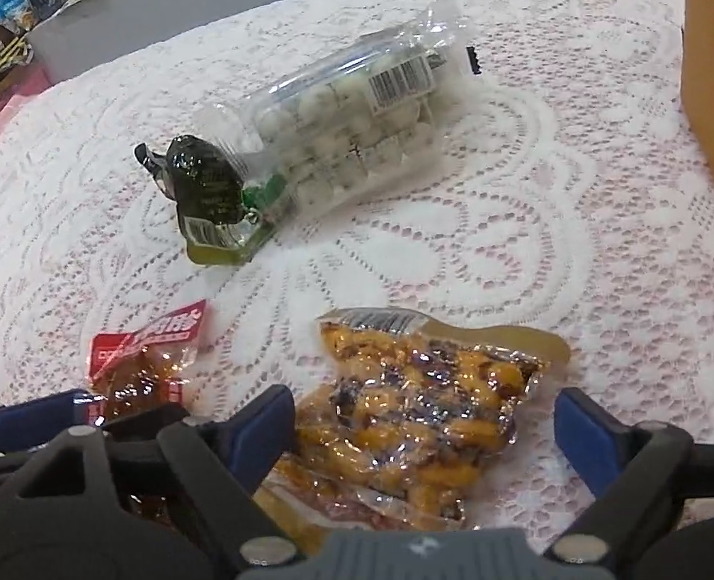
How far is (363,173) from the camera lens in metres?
0.220

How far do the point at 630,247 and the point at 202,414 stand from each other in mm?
176

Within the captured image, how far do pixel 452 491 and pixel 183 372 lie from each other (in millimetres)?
127

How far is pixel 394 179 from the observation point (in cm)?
23.9

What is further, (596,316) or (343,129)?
(343,129)

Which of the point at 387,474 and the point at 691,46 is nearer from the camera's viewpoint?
the point at 387,474

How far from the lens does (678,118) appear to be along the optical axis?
20.8cm

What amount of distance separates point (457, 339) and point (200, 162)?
0.505 feet

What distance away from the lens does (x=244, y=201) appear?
0.234m

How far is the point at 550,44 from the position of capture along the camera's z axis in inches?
10.75

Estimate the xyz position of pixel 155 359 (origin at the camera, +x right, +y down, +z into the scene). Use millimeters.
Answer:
(-85, 29, 211)

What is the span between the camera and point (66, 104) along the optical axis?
0.479 m

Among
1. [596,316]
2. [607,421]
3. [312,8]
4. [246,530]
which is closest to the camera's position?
[246,530]

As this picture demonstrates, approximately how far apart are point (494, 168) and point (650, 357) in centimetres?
11.1

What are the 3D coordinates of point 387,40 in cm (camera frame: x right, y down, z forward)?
(1.1, -10.2, 20.1)

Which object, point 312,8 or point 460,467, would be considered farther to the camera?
point 312,8

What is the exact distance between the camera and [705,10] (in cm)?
15.2

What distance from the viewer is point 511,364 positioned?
13.7cm

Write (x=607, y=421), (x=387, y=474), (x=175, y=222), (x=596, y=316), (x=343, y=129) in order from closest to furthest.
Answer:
(x=607, y=421), (x=387, y=474), (x=596, y=316), (x=343, y=129), (x=175, y=222)

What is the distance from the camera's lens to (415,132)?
215 mm

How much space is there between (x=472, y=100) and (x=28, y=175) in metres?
0.391

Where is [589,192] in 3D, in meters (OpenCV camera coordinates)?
(0.095, -0.040, 0.200)

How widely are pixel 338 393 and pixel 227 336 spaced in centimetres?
9.2
